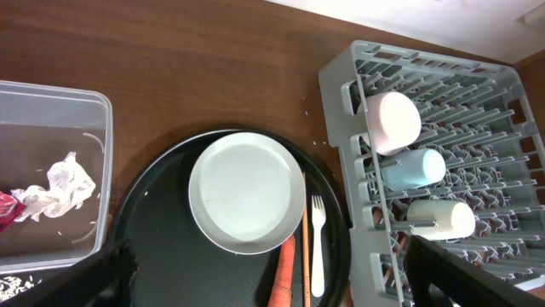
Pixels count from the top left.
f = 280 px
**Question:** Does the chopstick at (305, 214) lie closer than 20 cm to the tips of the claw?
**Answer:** nope

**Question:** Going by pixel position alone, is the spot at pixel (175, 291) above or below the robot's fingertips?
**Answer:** below

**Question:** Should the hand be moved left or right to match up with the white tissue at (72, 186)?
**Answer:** left

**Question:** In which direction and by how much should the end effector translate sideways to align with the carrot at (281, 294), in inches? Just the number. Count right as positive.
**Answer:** 0.5

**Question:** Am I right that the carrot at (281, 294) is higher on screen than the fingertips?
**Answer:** nope

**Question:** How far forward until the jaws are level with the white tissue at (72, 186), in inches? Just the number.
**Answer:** 8.8

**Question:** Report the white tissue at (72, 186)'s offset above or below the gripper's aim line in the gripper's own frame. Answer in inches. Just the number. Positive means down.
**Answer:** 4.7

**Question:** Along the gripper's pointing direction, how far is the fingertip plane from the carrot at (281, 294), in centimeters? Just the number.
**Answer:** 19.6

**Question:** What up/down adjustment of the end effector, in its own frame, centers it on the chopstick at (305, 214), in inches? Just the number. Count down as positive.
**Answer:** 8.7

